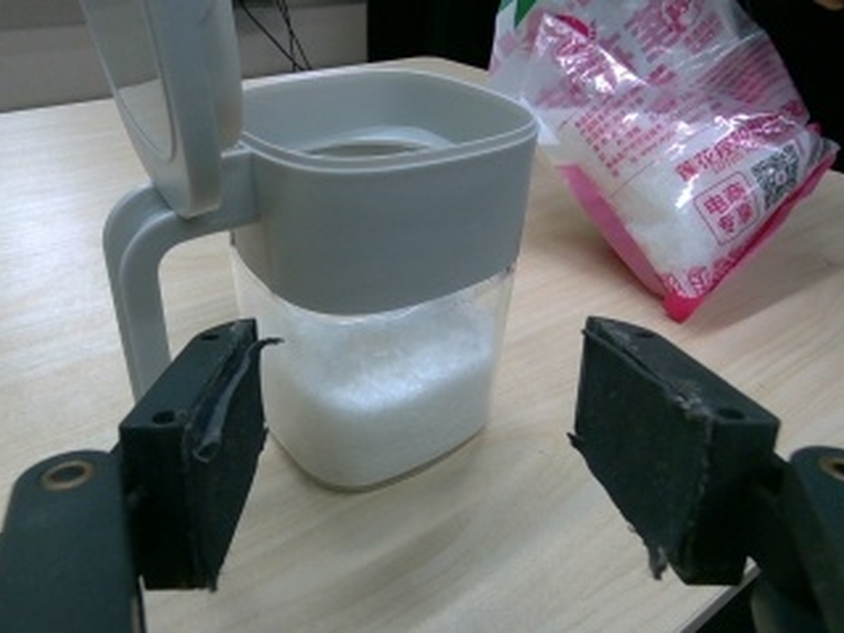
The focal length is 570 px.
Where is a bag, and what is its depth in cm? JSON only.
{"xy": [687, 151], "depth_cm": 25.9}
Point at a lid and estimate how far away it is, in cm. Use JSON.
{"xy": [164, 40], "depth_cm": 8.4}
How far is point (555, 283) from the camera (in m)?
0.274
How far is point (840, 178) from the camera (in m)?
0.388
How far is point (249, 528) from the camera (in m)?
0.164
